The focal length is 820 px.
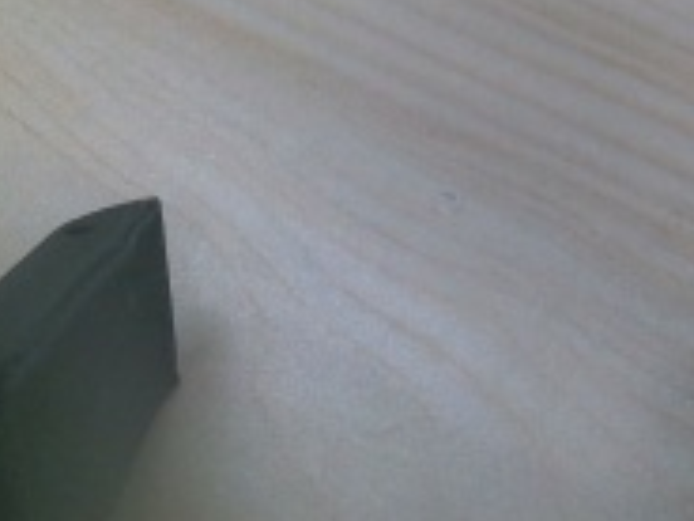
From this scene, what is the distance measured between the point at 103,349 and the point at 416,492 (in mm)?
41

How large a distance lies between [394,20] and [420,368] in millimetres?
56

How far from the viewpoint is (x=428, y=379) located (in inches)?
4.05

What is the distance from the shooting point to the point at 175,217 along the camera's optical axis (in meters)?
0.115

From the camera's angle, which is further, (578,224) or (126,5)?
(126,5)

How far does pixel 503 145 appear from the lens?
0.380ft

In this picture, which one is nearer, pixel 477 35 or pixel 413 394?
pixel 413 394

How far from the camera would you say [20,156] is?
12.1 centimetres

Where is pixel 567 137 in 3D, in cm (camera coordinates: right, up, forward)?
(3.2, 1.8, 11.6)

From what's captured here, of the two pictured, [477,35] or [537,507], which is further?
[477,35]

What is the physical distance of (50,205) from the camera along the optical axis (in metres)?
0.117

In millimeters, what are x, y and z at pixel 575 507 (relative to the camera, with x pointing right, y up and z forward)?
(26, -28, 95)

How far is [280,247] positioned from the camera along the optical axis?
0.112m

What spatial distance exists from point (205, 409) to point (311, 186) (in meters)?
0.033

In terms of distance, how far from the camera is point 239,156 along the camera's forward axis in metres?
0.118

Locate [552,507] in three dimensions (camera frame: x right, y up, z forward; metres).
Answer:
(0.024, -0.028, 0.095)

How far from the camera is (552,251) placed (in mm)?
109

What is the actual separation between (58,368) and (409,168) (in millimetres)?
61

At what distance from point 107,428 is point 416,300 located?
1.72 inches

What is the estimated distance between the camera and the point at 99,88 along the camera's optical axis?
0.125 metres
